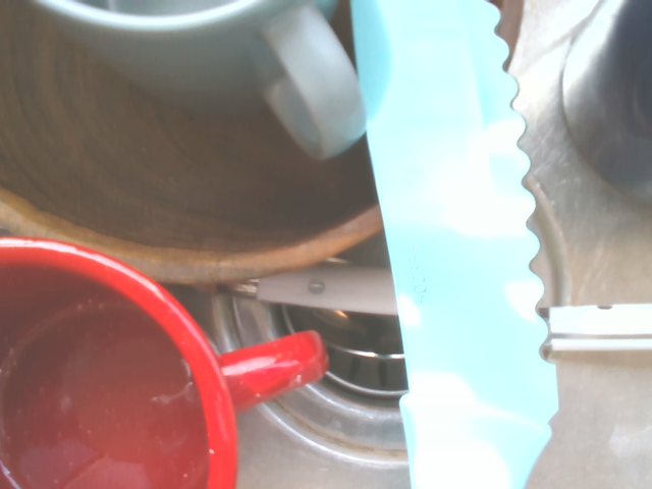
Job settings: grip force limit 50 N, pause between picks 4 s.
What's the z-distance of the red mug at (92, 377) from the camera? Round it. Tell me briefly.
It's 21 centimetres away.

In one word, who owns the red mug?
Unknown

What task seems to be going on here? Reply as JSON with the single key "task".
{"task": "handling or clearing kitchenware in a sink"}

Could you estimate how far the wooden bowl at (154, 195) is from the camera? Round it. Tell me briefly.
Its depth is about 21 centimetres.

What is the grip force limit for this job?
The grip force limit is 50 N.

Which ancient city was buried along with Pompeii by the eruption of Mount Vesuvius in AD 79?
Herculaneum was also buried by that eruption.

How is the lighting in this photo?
It is very bright, with some areas washed out by glare.

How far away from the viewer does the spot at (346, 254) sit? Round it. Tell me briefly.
It's about 22 centimetres away.

